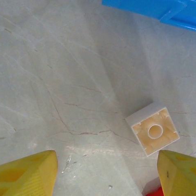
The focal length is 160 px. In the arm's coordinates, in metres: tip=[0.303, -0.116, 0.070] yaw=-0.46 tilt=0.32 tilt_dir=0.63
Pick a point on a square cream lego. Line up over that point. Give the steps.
Square cream lego: at (152, 128)
Spot straight below the gripper: (97, 127)
Error right in the picture ≈ 0.042 m
Error up in the picture ≈ 0.004 m
Picture right, in the arm's axes = (cos(yaw), sin(yaw)) = (cos(-0.46), sin(-0.46)) = (0.896, -0.444)
Picture up, in the arm's axes = (-sin(yaw), cos(yaw)) = (0.444, 0.896)
Move = error right · picture right + error up · picture up = 0.042 · (0.896, -0.444) + 0.004 · (0.444, 0.896) = (0.039, -0.015) m
Target = tip + move = (0.303, -0.116) + (0.039, -0.015) = (0.342, -0.131) m
Length of the move = √(0.039² + (-0.015)²) = 0.042 m
Lined up before moving (within 0.02 m)? 0.042 ≥ 0.02, so no
